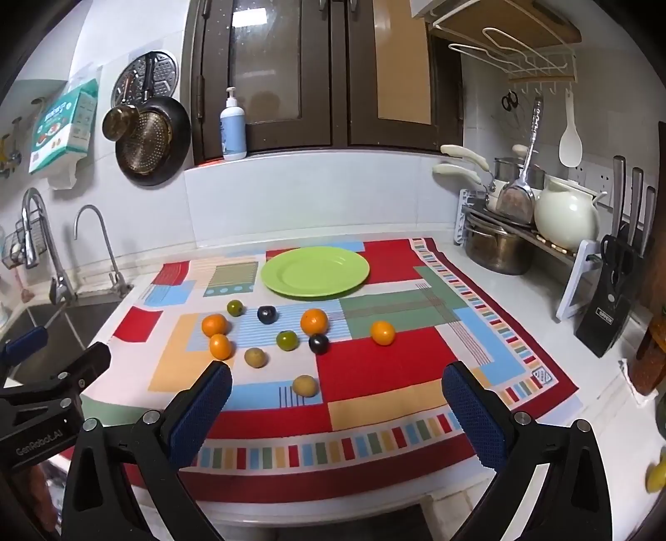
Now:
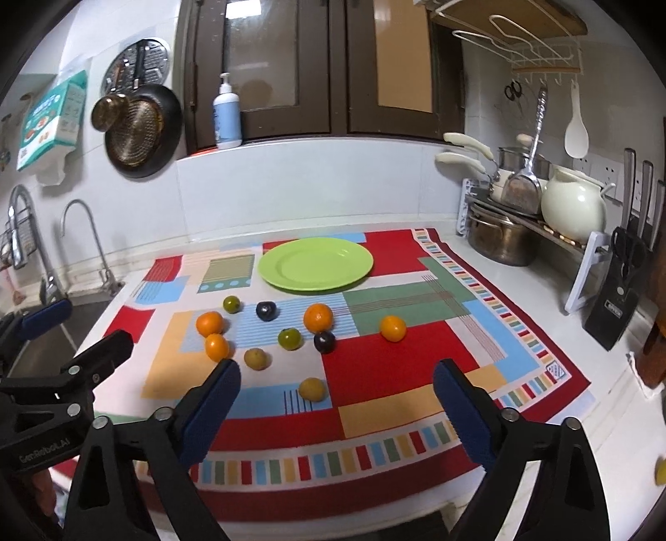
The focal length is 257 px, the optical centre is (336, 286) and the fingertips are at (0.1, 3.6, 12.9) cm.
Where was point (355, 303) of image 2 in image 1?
[350, 308]
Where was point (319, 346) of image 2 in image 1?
[314, 347]
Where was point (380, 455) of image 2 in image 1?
[363, 447]
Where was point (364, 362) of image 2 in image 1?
[354, 363]
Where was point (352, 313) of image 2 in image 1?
[347, 318]
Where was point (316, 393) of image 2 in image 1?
[308, 389]
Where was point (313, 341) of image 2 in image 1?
[308, 342]
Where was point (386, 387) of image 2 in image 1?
[374, 385]
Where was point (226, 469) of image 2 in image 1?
[223, 455]
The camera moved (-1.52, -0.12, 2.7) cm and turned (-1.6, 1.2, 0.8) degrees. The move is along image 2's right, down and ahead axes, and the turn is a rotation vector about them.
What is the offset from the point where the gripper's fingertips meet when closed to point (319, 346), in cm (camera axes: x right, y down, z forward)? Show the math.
In image 1: (314, 347)
Lens distortion: small
Without the rotation = (314, 347) rotated by (1.6, -1.2, -0.8) degrees = (310, 340)
Shift in x = 310 - 319 = -9 px, too small to triangulate
Depth ~ 29.9 cm
Right of the camera = (x - centre x) * depth / focal length = (319 - 336) * 29.9 / 257 = -2.0 cm
Down from the camera = (y - centre y) * depth / focal length = (346 - 286) * 29.9 / 257 = 7.0 cm
From the fingertips = (right, down, depth) - fingertips = (-2.0, 7.0, 29.9) - (0.1, 3.6, 12.9) = (-2.1, 3.4, 17.0) cm
Between the fingers? no
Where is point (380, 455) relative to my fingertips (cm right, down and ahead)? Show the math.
In image 1: (363, 447)
Lens distortion: too large to triangulate
Depth ~ 19.2 cm
Right of the camera ~ 3.9 cm
Down from the camera ~ 15.2 cm
From the fingertips = (right, down, depth) - fingertips = (3.9, 15.2, 19.2) - (0.1, 3.6, 12.9) = (3.8, 11.6, 6.3) cm
Between the fingers? no
